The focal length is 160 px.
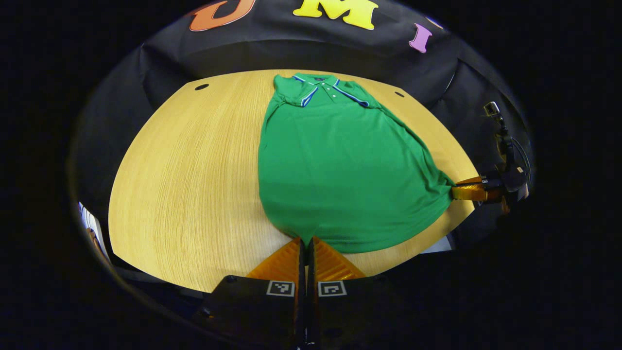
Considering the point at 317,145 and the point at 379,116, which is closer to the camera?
the point at 317,145

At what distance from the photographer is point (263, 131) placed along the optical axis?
0.761ft

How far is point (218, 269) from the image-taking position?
4.69 inches

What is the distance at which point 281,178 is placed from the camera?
19.1cm

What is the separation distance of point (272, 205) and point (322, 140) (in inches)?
5.46

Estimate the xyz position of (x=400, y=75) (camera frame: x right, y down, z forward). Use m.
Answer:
(0.417, -0.539, 0.468)

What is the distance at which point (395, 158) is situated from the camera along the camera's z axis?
240 mm

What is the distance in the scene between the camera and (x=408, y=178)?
0.218 metres

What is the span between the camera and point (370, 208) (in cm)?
18.3

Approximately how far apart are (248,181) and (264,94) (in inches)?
11.04

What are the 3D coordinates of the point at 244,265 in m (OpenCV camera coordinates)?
(-0.069, 0.105, 0.129)

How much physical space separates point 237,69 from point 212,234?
64.6 cm

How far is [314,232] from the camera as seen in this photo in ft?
0.510

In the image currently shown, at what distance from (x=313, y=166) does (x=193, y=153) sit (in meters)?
0.197

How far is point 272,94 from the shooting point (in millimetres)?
327

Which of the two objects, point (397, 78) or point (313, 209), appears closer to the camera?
point (313, 209)

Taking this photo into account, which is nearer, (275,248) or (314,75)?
(275,248)

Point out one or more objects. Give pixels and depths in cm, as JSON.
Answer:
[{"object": "green polo shirt", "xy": [340, 165], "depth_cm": 21.3}]
